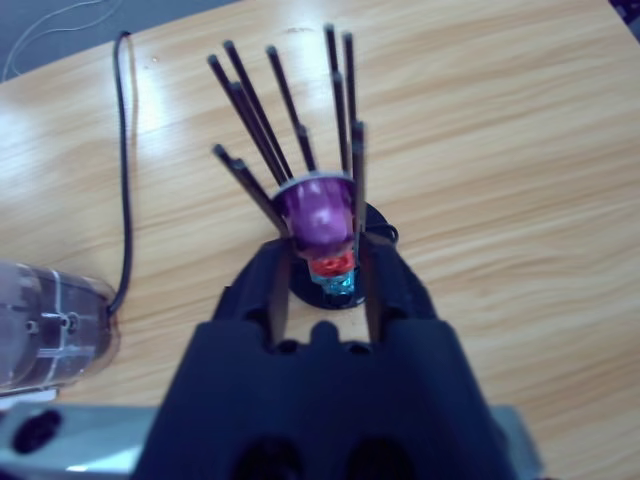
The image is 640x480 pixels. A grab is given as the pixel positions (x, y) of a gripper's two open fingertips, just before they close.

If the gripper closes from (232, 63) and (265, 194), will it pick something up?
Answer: No

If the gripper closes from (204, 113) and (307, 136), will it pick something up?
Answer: Yes

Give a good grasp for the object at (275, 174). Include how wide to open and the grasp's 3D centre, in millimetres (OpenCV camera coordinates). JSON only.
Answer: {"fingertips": [[225, 145], [291, 114]], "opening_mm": 34, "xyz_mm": [-32, -57, 136]}

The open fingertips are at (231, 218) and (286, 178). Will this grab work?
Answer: Yes

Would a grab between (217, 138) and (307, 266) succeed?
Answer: No

